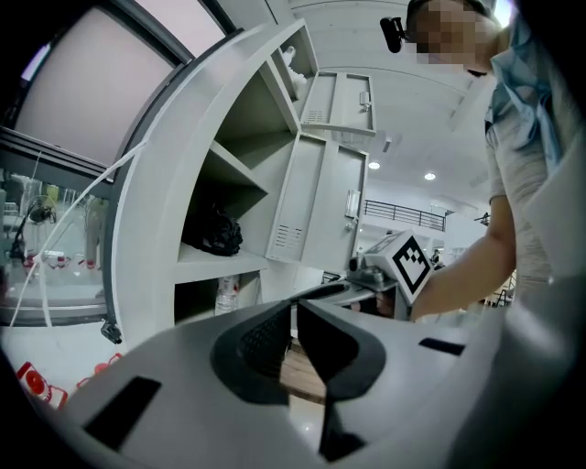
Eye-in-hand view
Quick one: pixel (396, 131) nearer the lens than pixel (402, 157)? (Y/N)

Y

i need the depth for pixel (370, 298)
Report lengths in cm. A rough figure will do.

Depth: 13 cm.

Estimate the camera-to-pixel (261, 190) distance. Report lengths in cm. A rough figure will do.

The camera is 41 cm from pixel (261, 190).

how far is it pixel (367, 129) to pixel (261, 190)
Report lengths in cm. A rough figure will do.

They're about 40 cm apart.

